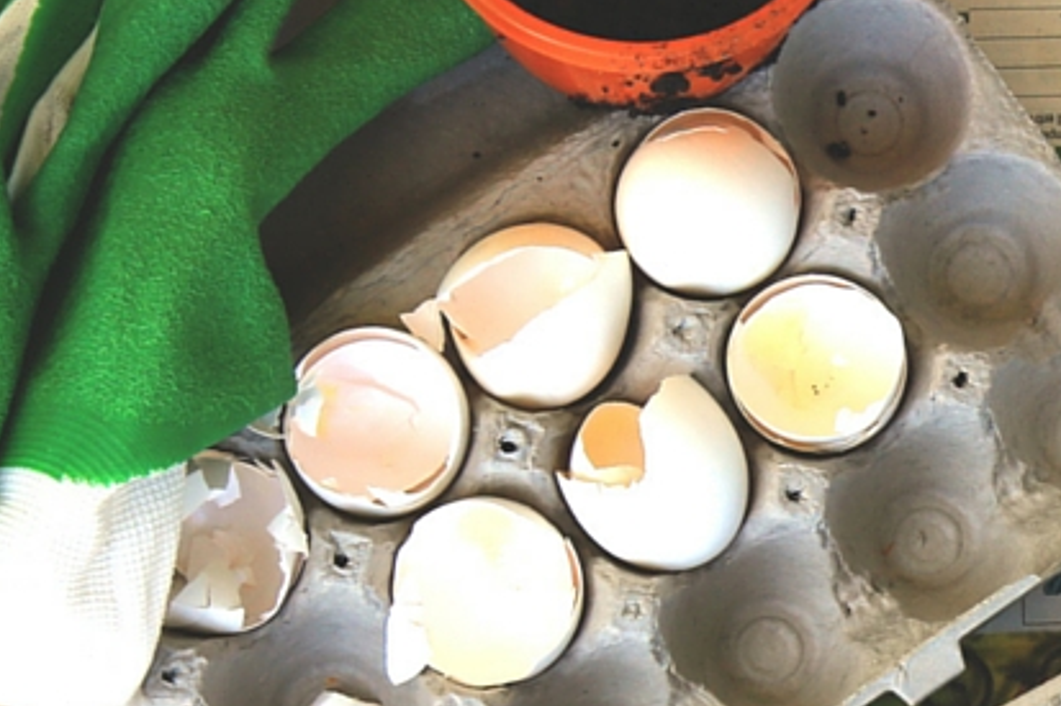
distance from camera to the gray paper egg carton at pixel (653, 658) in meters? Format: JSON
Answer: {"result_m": 0.532}
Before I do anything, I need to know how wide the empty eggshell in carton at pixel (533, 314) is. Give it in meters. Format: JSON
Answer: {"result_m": 0.042}
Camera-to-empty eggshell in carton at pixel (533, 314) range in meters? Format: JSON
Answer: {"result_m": 0.523}
